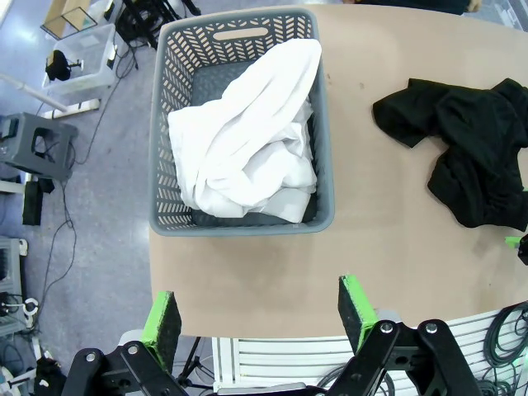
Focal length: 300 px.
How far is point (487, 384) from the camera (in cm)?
47.9
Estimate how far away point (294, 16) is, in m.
0.359
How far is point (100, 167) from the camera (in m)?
1.480
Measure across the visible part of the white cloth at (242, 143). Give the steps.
Real size ≈ 19.0 cm
Edges: (239, 217), (245, 71)
Size in pixels = √((245 − 239)² + (217 − 71)²) = 146 px
